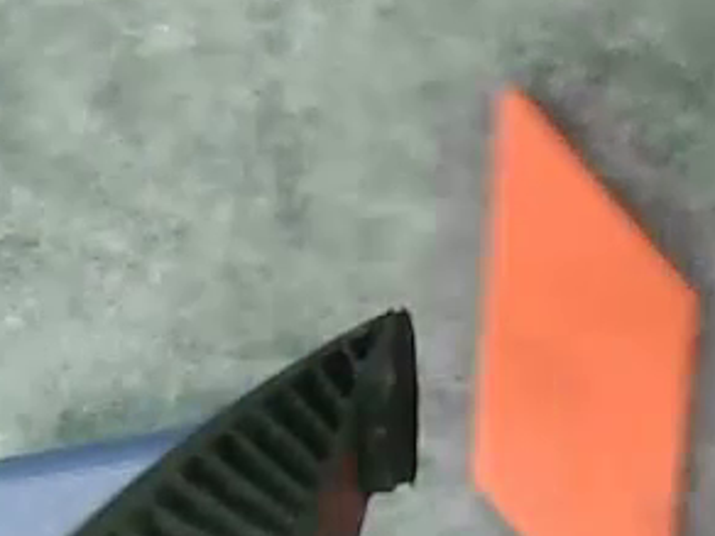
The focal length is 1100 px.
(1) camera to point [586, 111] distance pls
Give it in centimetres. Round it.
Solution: 13 centimetres
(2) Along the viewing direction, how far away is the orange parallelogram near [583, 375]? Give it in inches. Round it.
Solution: 5 inches
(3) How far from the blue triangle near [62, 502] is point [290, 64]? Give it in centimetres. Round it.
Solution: 6 centimetres
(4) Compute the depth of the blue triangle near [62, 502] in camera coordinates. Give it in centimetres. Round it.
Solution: 15 centimetres
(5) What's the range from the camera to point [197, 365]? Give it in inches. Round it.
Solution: 6 inches
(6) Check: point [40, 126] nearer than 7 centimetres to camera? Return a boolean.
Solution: False
